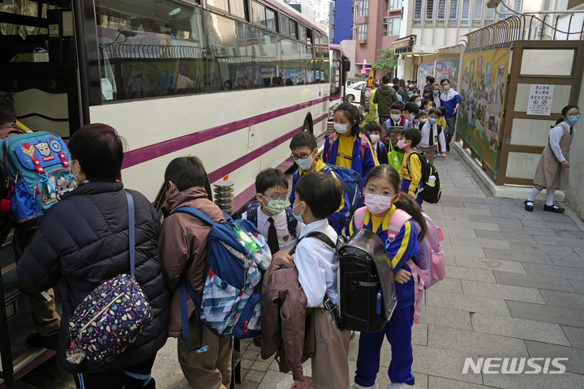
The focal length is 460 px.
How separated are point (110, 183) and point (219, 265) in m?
0.68

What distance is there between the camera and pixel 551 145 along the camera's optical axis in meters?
7.39

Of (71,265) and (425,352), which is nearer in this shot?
(71,265)

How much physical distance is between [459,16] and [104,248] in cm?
4235

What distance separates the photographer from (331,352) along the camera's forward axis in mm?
2412

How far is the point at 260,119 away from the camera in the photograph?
7441 mm

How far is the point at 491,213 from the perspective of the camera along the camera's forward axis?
789 centimetres

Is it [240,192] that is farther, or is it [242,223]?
[240,192]

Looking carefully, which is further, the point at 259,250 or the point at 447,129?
the point at 447,129

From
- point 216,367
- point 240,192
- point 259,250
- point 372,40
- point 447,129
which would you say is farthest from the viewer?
point 372,40

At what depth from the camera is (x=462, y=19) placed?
39.1 metres

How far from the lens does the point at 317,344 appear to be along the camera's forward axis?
96.2 inches

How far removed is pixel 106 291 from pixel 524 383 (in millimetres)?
3140

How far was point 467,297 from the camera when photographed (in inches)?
194

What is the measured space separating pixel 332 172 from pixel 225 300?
1.82 metres

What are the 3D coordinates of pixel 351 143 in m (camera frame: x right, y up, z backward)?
(0.64, 0.55, -5.00)

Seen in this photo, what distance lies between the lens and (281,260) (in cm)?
246

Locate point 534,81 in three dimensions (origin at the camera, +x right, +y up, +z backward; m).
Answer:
(4.30, 2.01, -8.26)

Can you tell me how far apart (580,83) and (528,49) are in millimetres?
1048

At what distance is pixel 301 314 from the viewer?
7.58 ft

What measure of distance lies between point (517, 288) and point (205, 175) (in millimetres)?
3985

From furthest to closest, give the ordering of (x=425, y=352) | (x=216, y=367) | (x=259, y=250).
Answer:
(x=425, y=352) → (x=216, y=367) → (x=259, y=250)

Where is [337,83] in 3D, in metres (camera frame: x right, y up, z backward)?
(1.56, 3.78, -15.84)
